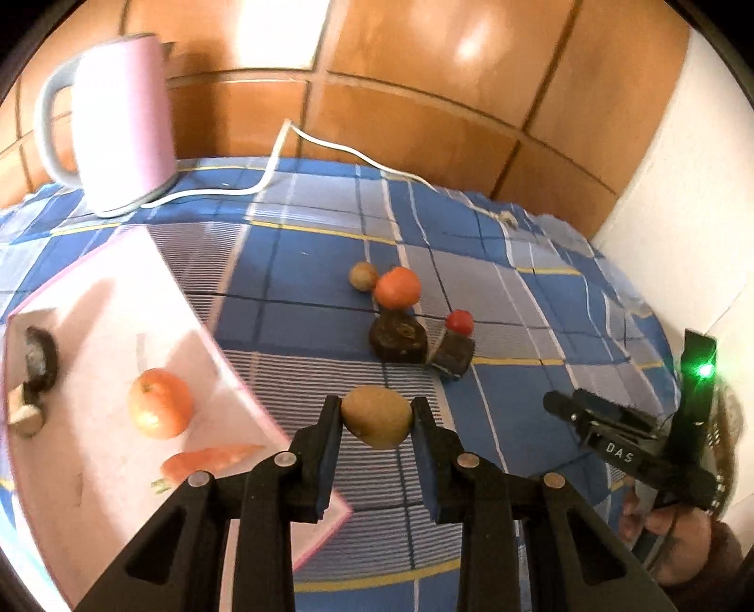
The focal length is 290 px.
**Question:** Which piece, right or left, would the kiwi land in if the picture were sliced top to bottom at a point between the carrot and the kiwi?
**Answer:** right

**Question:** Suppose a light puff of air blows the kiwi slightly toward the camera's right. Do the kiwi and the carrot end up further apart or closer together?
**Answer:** further apart

